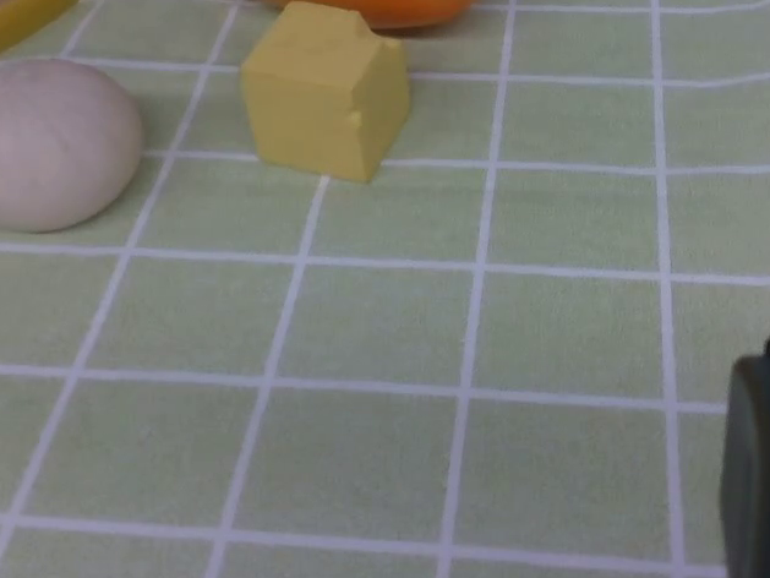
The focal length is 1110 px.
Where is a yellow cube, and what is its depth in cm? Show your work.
Pixel: (325, 71)
Opposite edges: (241, 72), (409, 107)
Size in the image = √((409 − 241)² + (107 − 72)²) = 172 px
Real size ≈ 5.1 cm
Distance = focal length × real size ÷ size in the image = 1110 × 5.1 ÷ 172 = 32.9 cm
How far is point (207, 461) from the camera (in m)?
0.256
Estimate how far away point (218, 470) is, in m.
0.254
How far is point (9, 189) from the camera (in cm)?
29.6
